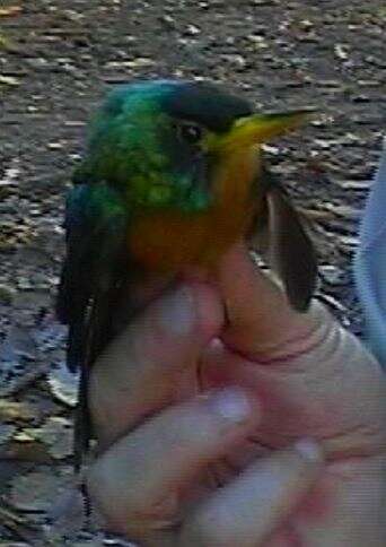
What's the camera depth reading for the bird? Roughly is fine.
~0.65 metres.
